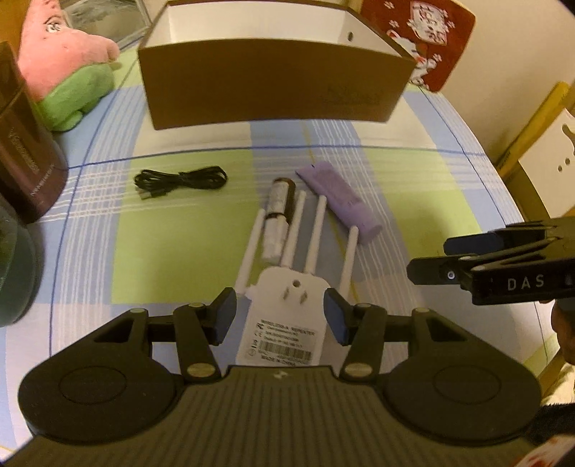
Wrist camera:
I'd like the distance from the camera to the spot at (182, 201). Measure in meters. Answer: Approx. 0.259m.
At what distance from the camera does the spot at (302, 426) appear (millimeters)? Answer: Approx. 43mm.
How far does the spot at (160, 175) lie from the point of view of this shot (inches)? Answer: Approx. 9.8in.
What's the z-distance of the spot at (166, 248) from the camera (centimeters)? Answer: Approx. 23.2cm.
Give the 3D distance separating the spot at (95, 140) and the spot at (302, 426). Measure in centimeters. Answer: Approx. 38.5cm.
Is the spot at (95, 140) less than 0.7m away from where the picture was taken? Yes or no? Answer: Yes.
